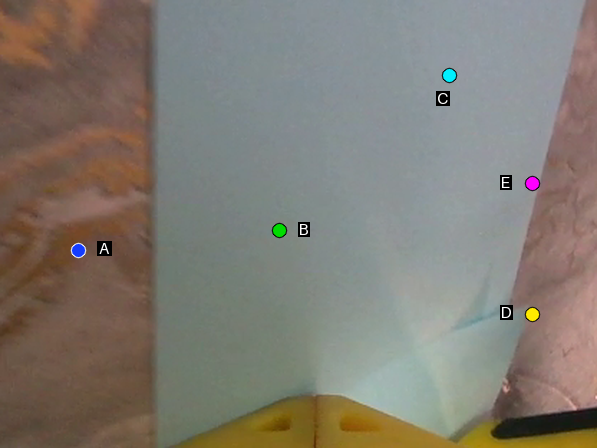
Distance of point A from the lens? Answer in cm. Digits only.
5.5
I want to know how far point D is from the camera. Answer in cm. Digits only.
16.5
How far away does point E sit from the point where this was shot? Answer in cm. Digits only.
13.3
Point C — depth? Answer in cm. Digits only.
9.2
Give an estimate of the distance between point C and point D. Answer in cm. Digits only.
9.9
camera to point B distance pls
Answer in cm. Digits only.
7.5
